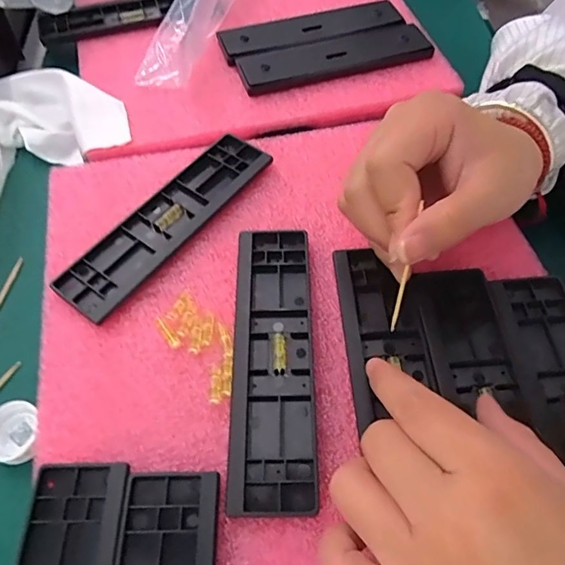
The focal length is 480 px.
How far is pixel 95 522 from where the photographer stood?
0.703 feet

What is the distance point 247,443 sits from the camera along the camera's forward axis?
0.766 feet

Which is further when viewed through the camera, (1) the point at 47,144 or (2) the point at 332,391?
(1) the point at 47,144

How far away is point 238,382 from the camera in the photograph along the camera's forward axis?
25.0 cm

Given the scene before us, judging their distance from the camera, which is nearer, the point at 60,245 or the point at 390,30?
the point at 60,245

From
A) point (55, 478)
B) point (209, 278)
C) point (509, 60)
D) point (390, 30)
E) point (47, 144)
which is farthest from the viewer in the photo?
point (390, 30)

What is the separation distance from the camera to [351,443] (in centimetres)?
23.6

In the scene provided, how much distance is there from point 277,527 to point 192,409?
70 mm

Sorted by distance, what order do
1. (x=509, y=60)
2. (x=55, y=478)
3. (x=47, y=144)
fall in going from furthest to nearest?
(x=47, y=144) > (x=509, y=60) > (x=55, y=478)

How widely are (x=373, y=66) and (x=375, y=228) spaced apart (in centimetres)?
21.8

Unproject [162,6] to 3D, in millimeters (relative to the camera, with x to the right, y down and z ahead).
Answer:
(-109, -251, 435)

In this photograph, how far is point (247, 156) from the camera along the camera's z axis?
332 mm

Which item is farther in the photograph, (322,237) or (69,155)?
(69,155)

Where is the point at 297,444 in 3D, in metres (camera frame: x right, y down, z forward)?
(0.007, 0.079, 0.234)

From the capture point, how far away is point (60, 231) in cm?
30.5

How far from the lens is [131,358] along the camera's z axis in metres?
0.26

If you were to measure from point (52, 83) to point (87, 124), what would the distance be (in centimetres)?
5.4

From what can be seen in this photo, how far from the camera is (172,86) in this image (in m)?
0.38

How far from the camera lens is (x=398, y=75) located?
0.39 meters

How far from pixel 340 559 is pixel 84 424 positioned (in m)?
0.14

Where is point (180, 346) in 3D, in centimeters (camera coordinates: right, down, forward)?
(-5.6, 3.5, 26.5)

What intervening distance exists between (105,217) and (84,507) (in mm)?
173

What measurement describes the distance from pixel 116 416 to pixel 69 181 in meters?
0.17
